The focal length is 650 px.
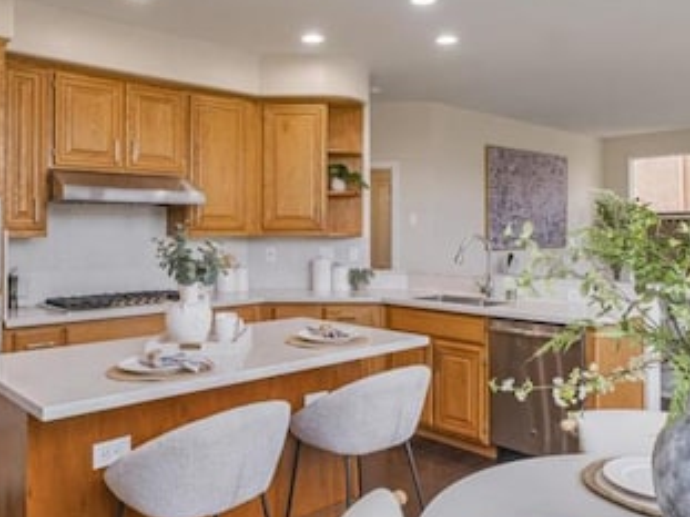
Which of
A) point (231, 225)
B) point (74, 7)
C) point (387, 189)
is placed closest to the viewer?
point (74, 7)

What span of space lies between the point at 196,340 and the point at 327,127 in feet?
9.21

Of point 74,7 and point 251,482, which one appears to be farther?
point 74,7

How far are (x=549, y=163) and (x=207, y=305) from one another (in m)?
6.23

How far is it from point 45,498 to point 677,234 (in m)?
1.85

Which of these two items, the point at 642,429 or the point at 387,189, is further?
the point at 387,189

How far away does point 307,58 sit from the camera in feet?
15.3

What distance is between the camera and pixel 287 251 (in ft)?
17.0

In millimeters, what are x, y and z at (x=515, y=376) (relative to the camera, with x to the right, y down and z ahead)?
(1006, 685, 3835)

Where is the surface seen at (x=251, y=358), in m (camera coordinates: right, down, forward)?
(-0.33, 0.35, 2.35)

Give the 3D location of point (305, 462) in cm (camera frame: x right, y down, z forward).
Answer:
(-16, 82, 267)

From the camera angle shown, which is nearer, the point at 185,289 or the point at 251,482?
the point at 251,482

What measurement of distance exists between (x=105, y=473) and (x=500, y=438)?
8.62 feet

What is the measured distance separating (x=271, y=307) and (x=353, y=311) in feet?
1.85

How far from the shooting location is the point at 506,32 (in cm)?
409

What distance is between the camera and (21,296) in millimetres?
4074

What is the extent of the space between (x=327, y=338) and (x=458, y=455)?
182cm

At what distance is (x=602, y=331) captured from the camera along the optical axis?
1308mm

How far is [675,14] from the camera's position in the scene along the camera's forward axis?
3724 mm

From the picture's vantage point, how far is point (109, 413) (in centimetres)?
210

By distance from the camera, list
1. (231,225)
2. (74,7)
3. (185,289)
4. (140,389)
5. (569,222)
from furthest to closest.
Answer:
1. (569,222)
2. (231,225)
3. (74,7)
4. (185,289)
5. (140,389)

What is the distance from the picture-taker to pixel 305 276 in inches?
205

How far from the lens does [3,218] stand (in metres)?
3.37
